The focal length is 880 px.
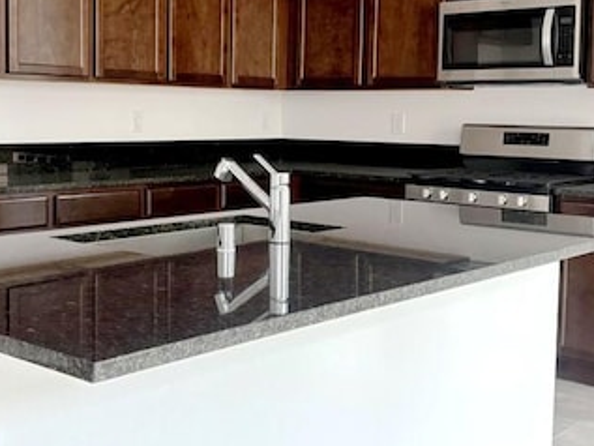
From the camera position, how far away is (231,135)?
542 cm

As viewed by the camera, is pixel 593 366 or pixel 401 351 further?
pixel 593 366

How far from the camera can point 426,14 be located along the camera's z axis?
462 cm

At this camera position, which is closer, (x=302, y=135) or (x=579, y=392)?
(x=579, y=392)

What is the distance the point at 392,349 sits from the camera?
218cm

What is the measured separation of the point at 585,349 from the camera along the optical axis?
400 centimetres

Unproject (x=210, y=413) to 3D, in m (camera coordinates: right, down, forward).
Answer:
(-0.17, 0.37, 1.74)

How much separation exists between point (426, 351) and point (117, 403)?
98 cm

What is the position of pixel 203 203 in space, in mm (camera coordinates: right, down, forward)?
(-476, -101, 4437)

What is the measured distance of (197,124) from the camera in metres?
5.20

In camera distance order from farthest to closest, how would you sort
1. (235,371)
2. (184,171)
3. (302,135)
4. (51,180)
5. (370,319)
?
(302,135) → (184,171) → (51,180) → (370,319) → (235,371)

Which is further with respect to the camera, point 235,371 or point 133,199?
point 133,199

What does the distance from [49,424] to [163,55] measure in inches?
129

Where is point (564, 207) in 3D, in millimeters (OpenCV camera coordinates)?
(1176, -75, 3946)

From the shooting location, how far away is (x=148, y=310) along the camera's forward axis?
1.43m

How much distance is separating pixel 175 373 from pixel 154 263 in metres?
0.28

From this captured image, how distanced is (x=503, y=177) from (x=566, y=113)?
0.51 metres

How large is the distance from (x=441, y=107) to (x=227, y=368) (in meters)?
3.46

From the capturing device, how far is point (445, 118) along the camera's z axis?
16.3 feet

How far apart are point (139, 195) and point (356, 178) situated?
118 centimetres

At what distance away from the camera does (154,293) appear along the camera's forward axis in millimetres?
1556

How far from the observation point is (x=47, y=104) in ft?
14.4

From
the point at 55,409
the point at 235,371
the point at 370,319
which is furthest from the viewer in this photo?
the point at 370,319
